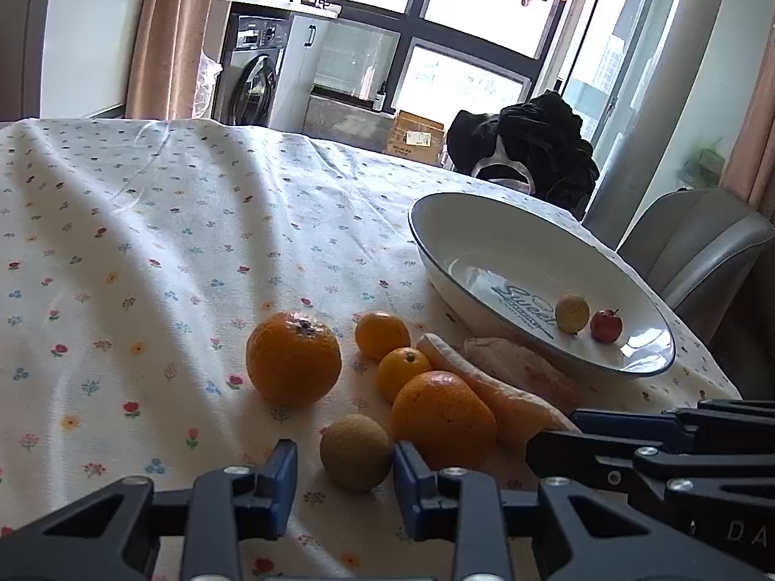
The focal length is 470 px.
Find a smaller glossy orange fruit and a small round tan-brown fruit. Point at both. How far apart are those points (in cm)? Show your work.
Smaller glossy orange fruit: pixel (403, 361), depth ≈ 20.2 cm
Small round tan-brown fruit: pixel (354, 449), depth ≈ 15.8 cm
Gap in the image plane ≈ 3.6 cm
Depth gap = 20.2 - 15.8 = 4.4 cm
Straight-line distance = √(gap in the image plane² + depth gap²) = √(3.6² + 4.4²) = 5.7 cm
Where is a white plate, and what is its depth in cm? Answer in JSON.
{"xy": [497, 260], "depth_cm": 35.0}
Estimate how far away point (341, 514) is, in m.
0.160
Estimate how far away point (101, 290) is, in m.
0.212
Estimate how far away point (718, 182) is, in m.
1.001
